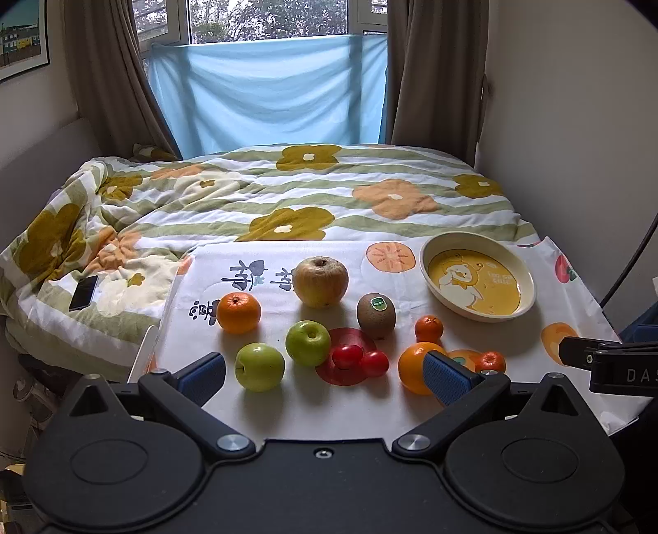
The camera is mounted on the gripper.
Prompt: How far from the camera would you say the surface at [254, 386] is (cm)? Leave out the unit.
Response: 30.8

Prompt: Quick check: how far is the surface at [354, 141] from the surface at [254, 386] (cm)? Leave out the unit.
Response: 163.9

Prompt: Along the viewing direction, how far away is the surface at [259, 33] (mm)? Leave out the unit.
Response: 1173

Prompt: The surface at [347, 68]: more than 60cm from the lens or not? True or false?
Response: true

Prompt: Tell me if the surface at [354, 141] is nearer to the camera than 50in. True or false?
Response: false

